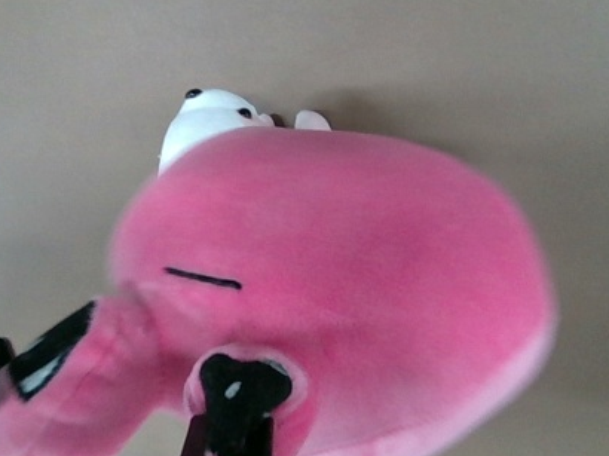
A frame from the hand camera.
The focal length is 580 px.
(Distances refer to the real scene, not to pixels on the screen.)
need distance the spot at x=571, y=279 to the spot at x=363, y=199 Roughly 355 mm
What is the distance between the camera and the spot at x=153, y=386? Roughly 183 mm
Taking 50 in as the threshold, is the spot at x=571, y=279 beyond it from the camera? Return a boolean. False
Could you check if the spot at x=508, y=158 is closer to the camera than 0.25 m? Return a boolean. False
